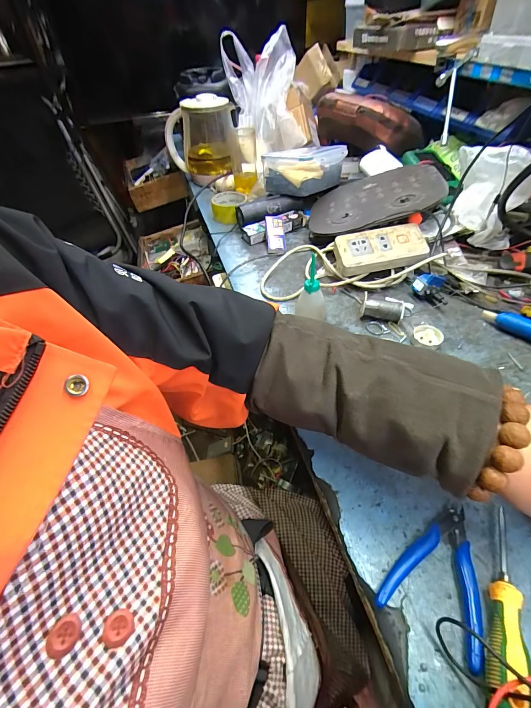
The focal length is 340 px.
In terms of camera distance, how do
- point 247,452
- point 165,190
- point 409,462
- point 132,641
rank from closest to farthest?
point 132,641
point 409,462
point 247,452
point 165,190

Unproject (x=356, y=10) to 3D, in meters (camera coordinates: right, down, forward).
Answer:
(0.274, -1.031, 1.008)

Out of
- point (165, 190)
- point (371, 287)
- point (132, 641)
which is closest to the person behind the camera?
point (132, 641)

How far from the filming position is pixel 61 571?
16.7cm

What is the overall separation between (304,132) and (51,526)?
40.56 inches

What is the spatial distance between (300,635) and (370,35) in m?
1.267

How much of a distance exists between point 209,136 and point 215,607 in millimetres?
1157

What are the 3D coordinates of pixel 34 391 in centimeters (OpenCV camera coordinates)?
(-10.8, 1.7, 15.7)

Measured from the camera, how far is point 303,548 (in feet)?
1.816

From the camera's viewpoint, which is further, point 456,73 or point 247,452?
point 247,452

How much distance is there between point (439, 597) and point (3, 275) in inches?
15.78

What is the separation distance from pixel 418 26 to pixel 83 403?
108.6 cm

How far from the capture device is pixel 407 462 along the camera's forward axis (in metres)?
0.269

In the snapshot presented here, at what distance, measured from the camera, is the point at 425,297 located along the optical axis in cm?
55.7

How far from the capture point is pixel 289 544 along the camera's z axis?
55.6 cm

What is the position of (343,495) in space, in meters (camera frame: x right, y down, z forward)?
(0.081, 0.149, 0.352)

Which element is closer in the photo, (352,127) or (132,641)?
(132,641)

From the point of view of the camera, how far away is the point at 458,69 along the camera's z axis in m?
0.677

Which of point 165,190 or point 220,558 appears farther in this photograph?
point 165,190

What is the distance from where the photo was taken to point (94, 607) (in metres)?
0.182

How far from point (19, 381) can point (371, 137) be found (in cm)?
96.6

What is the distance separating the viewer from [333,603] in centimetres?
51.8

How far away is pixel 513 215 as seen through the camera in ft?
2.284
